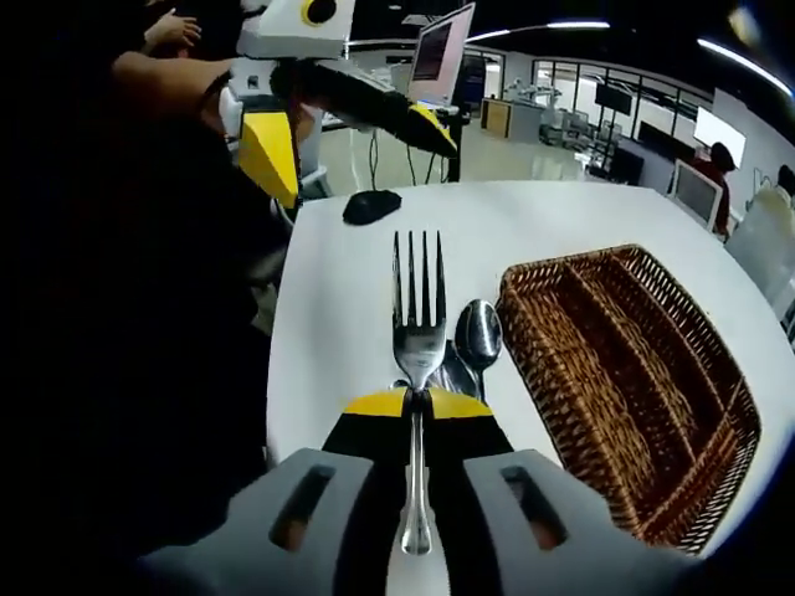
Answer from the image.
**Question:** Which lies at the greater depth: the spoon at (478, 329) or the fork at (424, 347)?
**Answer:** spoon

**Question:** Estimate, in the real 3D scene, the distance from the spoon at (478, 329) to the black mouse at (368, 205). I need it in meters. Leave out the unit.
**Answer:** 0.266

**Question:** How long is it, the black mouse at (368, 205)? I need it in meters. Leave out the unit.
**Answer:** 0.086

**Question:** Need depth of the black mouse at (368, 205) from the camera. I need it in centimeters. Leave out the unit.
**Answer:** 39.5

